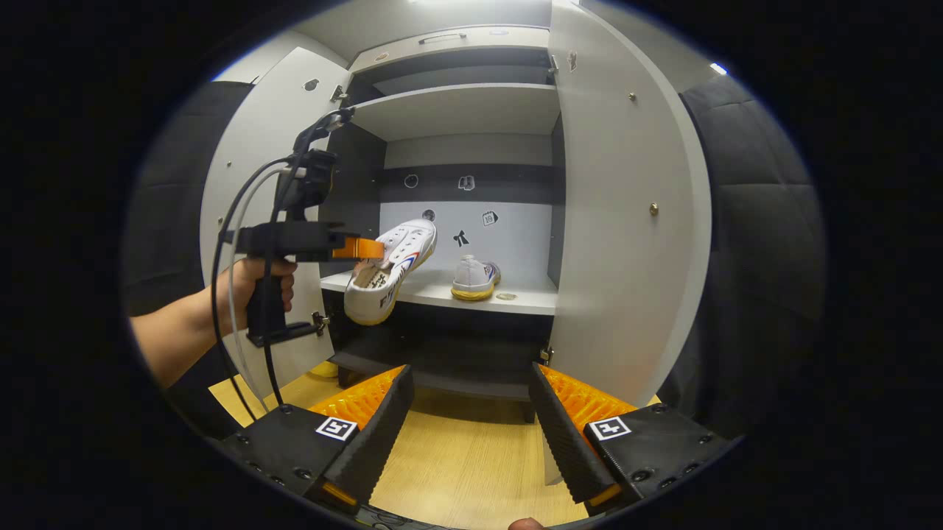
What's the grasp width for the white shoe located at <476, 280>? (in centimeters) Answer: 6.6 cm
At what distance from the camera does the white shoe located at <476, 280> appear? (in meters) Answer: 0.362 m
